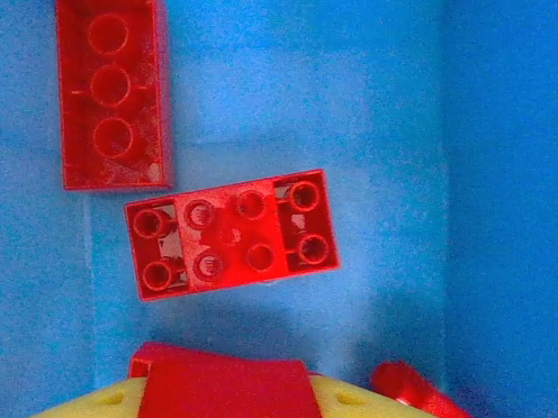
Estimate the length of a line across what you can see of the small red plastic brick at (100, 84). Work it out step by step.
Real size ≈ 3.4 cm
Opposite edges: (60, 86), (169, 81)
Size in pixels = √((169 - 60)² + (86 - 81)²) = 109 px
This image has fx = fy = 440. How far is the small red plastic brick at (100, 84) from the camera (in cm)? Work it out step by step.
Depth = focal length · real size / size in pixels = 440 · 3.4 / 109 = 13.7 cm
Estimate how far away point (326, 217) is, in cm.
13.5
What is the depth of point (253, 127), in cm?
15.4
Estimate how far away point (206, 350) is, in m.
0.158
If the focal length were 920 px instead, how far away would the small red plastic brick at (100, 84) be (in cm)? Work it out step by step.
Depth = focal length · real size / size in pixels = 920 · 3.4 / 109 = 28.7 cm
